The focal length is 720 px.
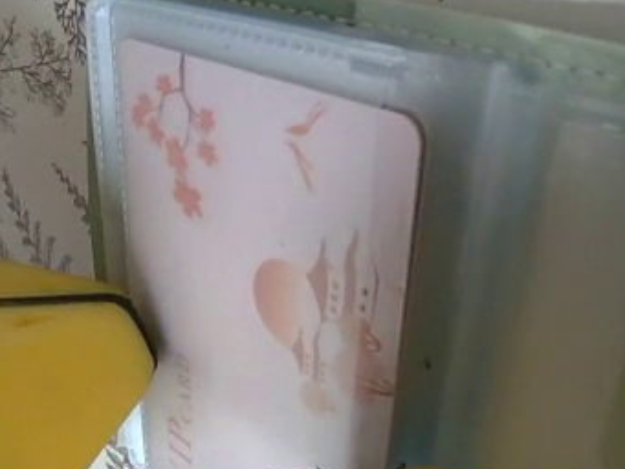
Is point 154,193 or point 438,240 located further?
point 154,193

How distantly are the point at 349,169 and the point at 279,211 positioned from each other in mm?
14

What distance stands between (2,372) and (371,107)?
0.06 meters

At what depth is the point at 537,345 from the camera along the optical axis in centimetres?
7.6

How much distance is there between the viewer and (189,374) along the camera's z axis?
122 millimetres

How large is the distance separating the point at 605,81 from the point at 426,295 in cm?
3.1

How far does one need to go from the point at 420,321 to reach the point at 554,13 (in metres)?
0.04

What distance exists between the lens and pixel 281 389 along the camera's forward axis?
104 millimetres

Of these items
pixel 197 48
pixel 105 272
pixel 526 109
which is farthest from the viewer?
pixel 105 272

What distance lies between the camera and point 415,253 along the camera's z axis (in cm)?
8.2

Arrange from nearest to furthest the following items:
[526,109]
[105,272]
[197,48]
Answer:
[526,109]
[197,48]
[105,272]

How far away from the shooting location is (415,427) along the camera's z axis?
90 mm

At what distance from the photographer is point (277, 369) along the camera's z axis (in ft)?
0.34

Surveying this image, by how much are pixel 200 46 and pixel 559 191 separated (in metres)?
0.05

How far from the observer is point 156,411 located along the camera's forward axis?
13.5 centimetres

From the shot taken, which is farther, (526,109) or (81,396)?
(81,396)

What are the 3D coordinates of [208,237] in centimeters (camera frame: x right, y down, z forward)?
(-1.5, 0.0, 10.8)

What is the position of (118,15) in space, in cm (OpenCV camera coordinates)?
(-3.0, -3.4, 11.3)

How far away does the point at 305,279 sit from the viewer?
0.311 ft

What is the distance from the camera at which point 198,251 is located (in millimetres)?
111

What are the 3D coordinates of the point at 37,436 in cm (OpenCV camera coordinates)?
(-4.0, 2.9, 10.6)

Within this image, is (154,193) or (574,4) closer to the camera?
(574,4)
